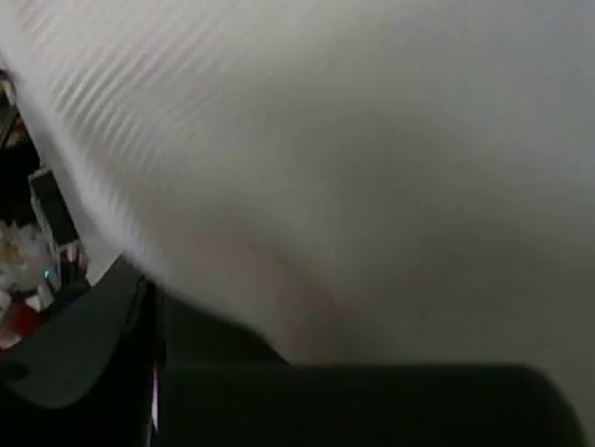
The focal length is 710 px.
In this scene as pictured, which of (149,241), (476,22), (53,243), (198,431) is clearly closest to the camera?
(198,431)

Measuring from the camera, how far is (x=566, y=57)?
0.081 metres

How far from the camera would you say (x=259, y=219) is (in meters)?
0.098

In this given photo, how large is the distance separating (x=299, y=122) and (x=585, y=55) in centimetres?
3.2

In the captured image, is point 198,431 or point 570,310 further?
point 570,310

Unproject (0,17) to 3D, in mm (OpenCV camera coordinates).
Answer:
(-40, -27, 88)

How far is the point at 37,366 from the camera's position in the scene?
0.074 m

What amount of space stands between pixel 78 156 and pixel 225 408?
70 mm

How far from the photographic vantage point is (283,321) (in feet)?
0.340

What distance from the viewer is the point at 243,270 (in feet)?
0.333

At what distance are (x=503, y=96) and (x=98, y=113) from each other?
5.0 centimetres

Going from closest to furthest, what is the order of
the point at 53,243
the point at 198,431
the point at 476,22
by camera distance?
the point at 198,431 < the point at 476,22 < the point at 53,243

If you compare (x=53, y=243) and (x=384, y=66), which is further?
(x=53, y=243)

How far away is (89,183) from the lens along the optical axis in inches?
3.84

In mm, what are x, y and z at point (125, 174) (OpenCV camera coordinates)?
(-24, -7, 95)

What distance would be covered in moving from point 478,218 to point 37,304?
1114mm

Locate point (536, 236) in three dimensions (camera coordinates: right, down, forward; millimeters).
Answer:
(28, 1, 91)

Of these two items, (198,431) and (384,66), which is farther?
(384,66)

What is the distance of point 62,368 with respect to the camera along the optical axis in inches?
2.94

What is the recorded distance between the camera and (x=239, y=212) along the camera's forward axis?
0.097 metres

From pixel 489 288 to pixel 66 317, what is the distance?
5.5 cm

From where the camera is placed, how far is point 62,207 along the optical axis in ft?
2.628

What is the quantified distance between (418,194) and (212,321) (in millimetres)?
31
